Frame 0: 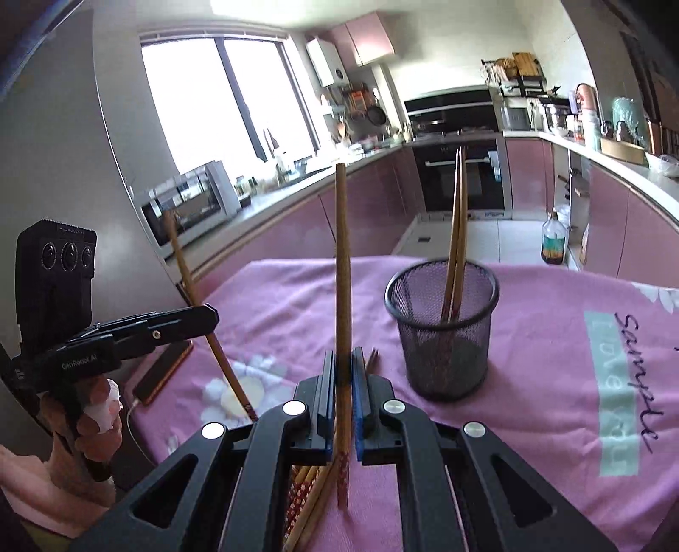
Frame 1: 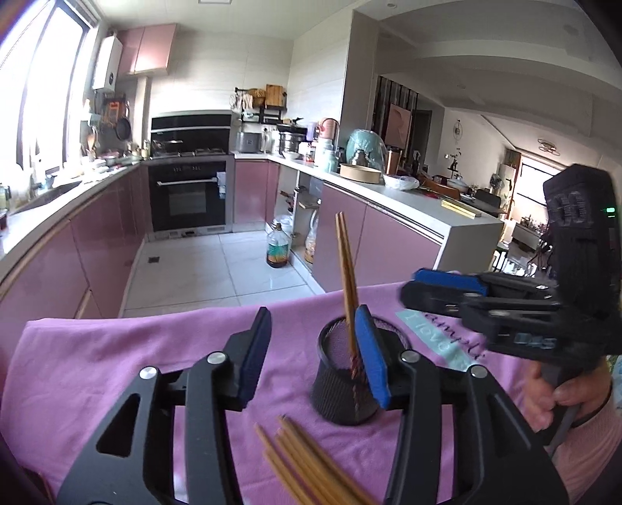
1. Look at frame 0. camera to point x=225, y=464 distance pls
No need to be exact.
6 cm.
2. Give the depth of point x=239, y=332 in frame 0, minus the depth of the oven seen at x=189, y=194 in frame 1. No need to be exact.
-156 cm.
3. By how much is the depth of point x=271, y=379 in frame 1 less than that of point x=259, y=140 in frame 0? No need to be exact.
132 cm.
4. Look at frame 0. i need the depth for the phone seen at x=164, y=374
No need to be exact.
34 cm.
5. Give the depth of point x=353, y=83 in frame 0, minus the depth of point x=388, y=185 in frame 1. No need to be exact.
105 cm.
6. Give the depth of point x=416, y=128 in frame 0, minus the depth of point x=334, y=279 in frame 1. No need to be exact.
66 cm.
